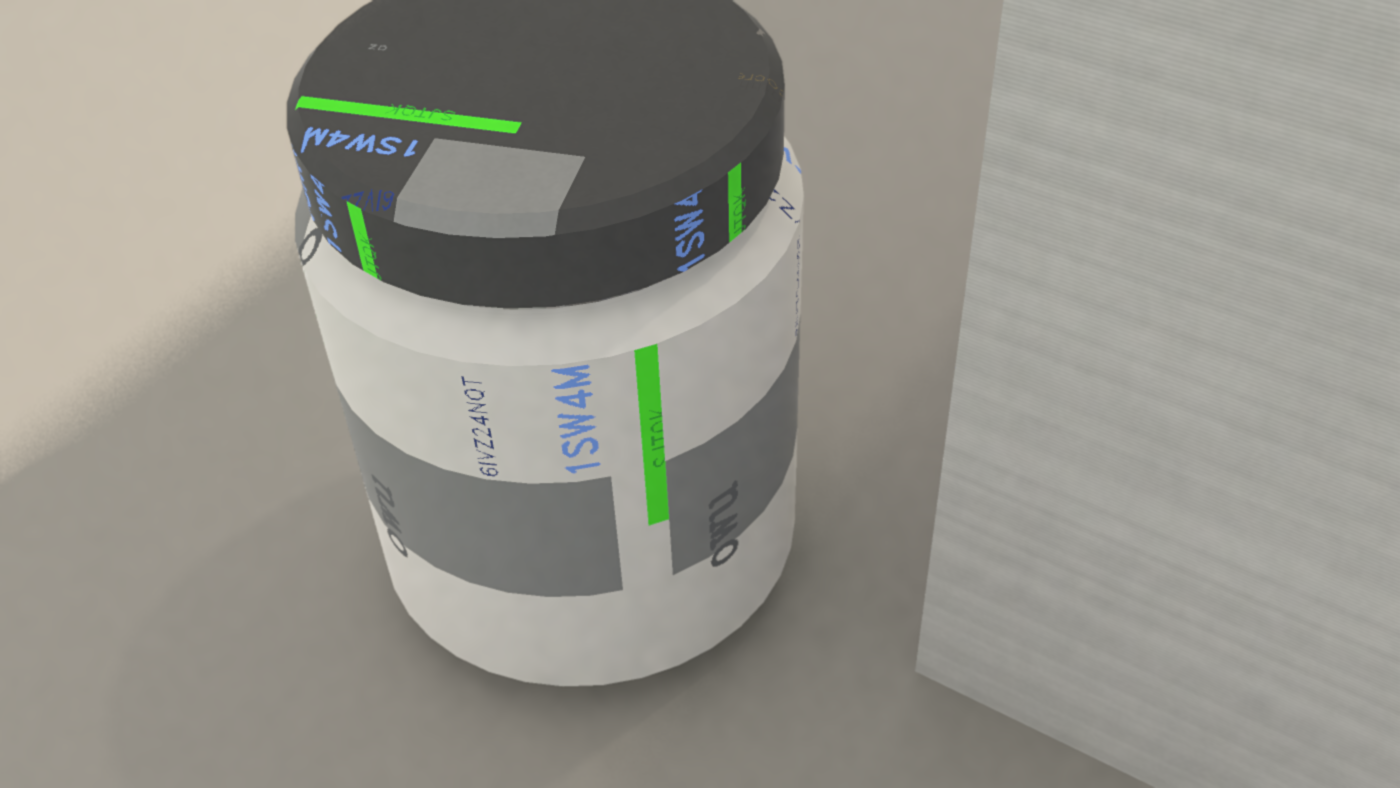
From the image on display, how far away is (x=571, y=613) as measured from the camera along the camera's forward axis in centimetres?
21.8

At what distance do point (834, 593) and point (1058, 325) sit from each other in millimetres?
88

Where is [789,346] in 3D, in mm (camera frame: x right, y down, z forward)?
(13, -7, 212)

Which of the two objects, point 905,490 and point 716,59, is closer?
point 716,59

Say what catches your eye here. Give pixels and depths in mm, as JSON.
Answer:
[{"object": "jar", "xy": [560, 317], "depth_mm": 182}]

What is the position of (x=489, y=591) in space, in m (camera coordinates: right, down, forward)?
(-0.031, 0.029, 0.217)

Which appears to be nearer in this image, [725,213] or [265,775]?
[725,213]

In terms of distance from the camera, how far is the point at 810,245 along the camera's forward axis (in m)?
0.317

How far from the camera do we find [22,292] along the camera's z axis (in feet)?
1.026

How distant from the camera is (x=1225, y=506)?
18.0cm

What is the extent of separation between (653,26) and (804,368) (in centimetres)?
10.4

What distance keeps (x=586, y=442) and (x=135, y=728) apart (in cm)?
9.9

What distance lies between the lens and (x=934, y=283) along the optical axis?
0.307 metres

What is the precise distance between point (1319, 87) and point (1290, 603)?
7.2 cm

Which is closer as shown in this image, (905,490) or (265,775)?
(265,775)

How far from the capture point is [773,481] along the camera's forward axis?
22.5 centimetres

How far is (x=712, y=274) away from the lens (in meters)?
0.188

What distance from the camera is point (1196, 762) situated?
0.700ft
